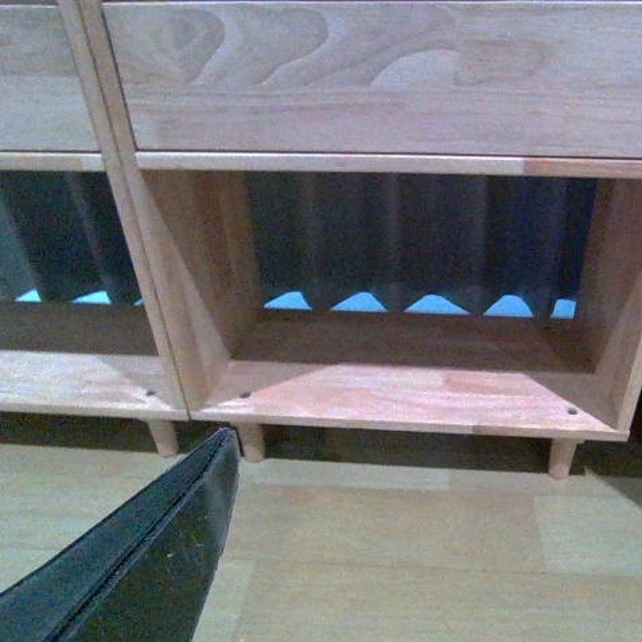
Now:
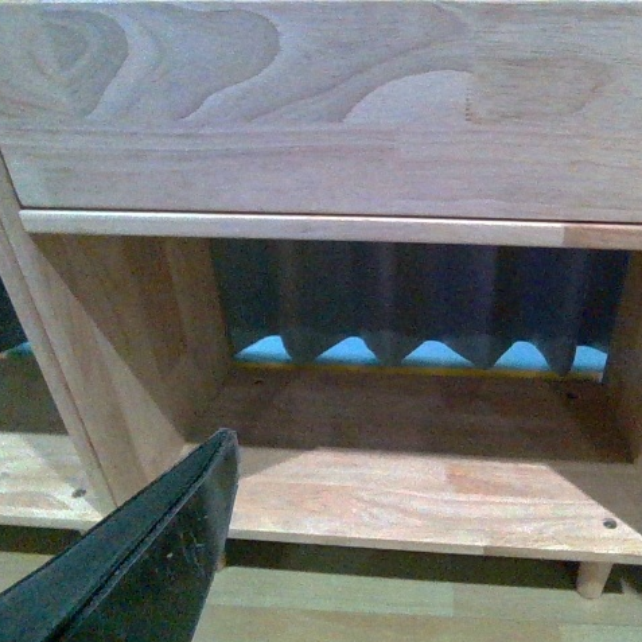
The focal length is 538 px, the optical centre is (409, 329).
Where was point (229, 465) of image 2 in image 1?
on the gripper
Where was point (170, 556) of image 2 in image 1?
on the gripper
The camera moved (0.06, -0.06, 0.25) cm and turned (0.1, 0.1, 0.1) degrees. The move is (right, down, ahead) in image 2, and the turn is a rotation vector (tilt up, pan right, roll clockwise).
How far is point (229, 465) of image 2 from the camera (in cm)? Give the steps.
Match in image 1: it moves with the camera, so can't triangulate
Depth by eye ≈ 9.7 cm
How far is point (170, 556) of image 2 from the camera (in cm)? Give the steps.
Match in image 1: it moves with the camera, so can't triangulate
Depth by eye ≈ 7.7 cm
